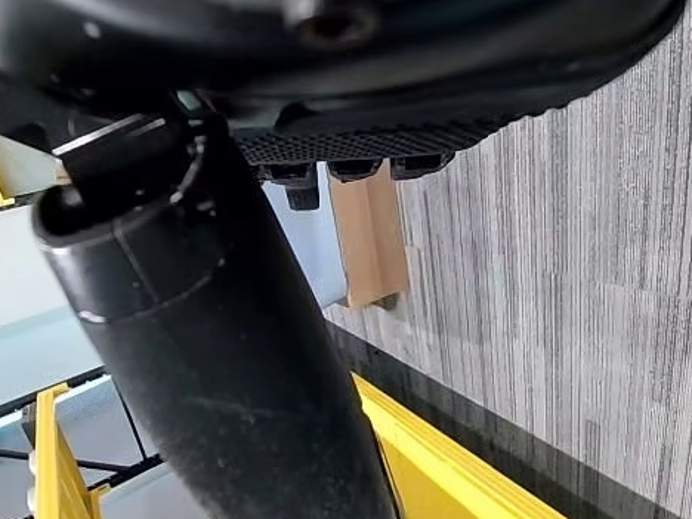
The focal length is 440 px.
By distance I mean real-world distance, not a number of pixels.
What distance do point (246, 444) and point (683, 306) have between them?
76.5 centimetres

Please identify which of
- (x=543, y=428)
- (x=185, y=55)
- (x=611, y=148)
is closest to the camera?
(x=185, y=55)

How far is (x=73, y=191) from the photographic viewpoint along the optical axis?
57 mm

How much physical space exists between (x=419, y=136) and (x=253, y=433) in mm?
61

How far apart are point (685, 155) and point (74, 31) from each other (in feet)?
2.35

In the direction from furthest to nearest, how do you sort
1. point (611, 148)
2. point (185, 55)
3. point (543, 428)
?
point (543, 428)
point (611, 148)
point (185, 55)

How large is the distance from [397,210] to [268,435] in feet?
3.43

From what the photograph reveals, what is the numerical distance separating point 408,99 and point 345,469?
5.7cm

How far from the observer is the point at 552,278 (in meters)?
0.82

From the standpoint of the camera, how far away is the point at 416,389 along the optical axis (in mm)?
1259

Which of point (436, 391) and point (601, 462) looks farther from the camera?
point (436, 391)

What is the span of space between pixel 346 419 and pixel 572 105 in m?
0.74

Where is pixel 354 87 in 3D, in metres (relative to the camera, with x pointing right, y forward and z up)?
(0.001, 0.059, 0.022)

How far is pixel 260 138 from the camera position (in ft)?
0.24

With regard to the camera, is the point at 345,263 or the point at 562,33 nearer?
the point at 562,33

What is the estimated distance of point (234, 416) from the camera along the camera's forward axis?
0.06 m

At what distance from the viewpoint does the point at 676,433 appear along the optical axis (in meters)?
0.72

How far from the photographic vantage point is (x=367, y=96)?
6.1 centimetres

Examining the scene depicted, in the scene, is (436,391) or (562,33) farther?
(436,391)

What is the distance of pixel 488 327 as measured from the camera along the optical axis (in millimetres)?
969

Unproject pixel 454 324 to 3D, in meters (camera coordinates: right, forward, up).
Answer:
(0.245, 1.048, -0.151)

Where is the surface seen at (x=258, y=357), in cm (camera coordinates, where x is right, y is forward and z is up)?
(-1.2, 6.1, -1.4)

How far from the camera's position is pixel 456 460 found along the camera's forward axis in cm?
89.0
